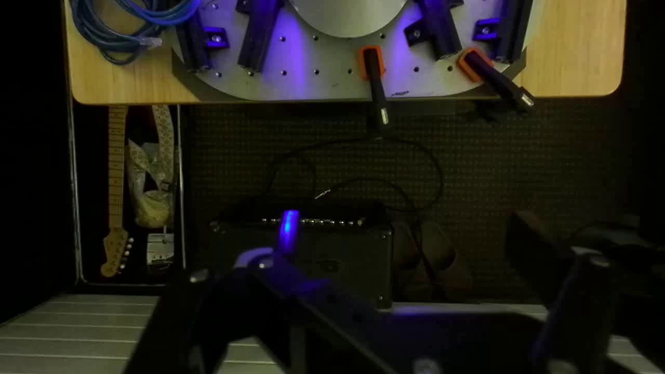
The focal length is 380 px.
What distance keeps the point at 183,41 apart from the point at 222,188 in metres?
0.98

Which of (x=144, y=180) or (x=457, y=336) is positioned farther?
(x=144, y=180)

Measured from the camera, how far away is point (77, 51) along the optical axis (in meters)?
0.48

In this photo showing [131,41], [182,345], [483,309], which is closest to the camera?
[182,345]

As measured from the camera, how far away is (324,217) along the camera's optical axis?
105.2cm

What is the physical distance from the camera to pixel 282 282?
10.6 cm

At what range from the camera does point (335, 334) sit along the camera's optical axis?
8.1 centimetres

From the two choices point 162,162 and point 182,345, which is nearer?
point 182,345

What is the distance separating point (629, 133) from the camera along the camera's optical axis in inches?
51.37

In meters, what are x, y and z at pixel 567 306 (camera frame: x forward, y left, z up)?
(0.090, -0.055, -0.028)

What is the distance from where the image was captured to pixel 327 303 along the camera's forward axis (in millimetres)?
90

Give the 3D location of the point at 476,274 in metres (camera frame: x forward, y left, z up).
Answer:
(1.365, -0.506, -0.309)

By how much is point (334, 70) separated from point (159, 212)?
1.09m

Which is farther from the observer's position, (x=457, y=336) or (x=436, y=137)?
(x=436, y=137)

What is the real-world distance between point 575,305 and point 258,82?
17.31 inches

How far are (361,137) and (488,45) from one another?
0.91m

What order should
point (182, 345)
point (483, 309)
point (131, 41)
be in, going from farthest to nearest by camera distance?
point (483, 309) > point (131, 41) > point (182, 345)

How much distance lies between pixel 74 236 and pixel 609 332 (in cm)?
160.7

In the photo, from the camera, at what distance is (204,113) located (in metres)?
1.36

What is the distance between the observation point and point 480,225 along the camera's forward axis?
1357mm

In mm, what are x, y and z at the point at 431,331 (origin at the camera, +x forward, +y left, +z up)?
(89, -23, -33)

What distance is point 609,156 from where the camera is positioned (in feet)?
4.32

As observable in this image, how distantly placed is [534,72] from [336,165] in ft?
3.05
